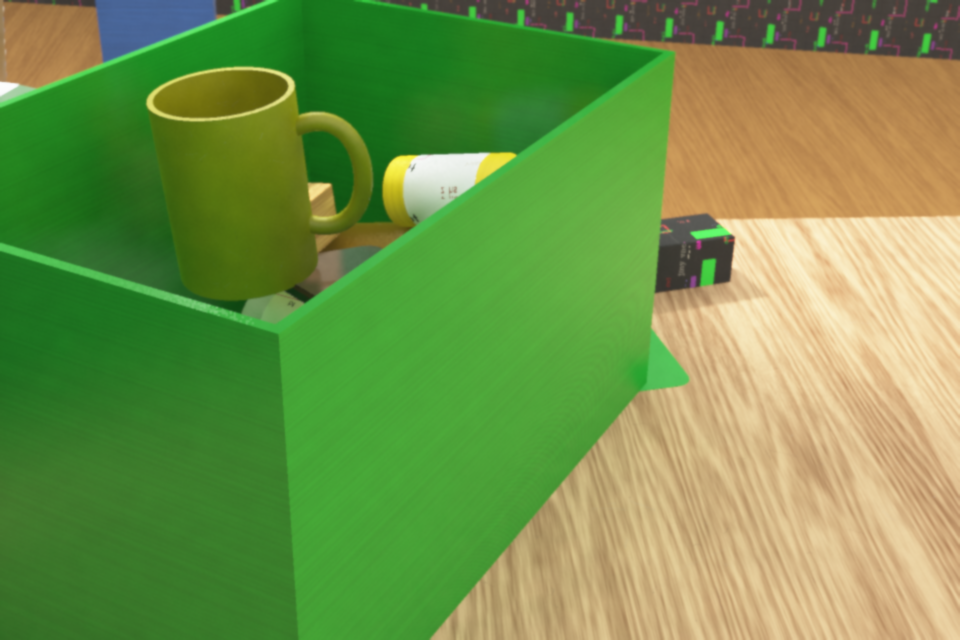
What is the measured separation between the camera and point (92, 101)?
2.359 ft

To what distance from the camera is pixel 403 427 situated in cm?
57.0

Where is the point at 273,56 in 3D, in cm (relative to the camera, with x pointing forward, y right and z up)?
(85.3, -13.2, 16.8)

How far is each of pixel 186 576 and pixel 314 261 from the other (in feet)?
0.787

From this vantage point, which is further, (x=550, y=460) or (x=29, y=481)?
(x=550, y=460)

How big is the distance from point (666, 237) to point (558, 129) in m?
0.340

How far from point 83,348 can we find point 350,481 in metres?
0.117

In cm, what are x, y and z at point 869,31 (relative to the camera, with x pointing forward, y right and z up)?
(402.2, 117.1, 86.7)

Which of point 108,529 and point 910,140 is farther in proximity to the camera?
point 910,140

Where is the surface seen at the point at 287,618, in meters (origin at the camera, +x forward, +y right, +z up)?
(0.531, -0.076, -0.118)

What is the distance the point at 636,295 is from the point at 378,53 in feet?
0.746

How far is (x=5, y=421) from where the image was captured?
0.567m

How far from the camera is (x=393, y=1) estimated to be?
421.3 cm

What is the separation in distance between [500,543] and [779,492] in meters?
0.171

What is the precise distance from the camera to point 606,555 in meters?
0.710

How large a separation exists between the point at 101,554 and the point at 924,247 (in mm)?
719

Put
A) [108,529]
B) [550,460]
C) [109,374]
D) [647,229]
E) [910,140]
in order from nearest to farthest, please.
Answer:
[109,374], [108,529], [550,460], [647,229], [910,140]

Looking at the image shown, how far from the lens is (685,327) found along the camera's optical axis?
933 mm

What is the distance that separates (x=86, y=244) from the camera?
0.742 m

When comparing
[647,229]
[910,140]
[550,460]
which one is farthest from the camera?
[910,140]

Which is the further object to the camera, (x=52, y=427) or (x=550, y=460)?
(x=550, y=460)

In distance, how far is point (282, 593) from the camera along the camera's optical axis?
20.69 inches

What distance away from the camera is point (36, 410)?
553 mm
